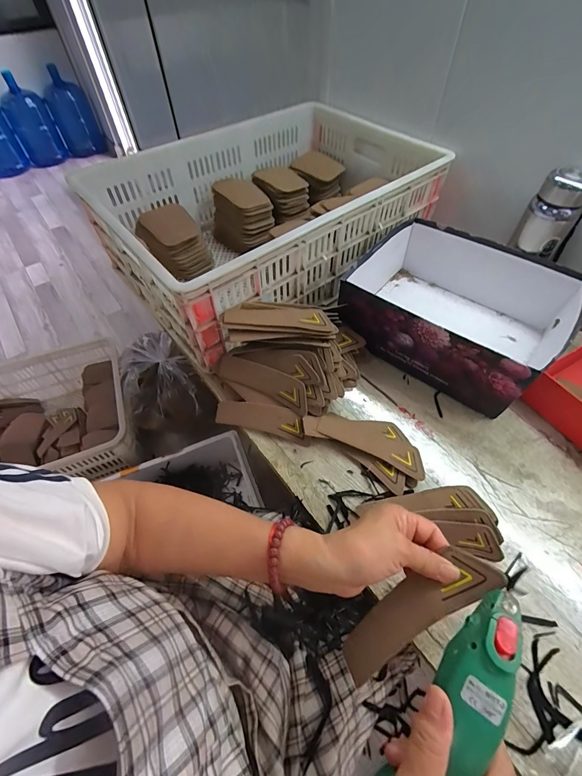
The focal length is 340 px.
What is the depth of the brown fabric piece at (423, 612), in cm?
28.8
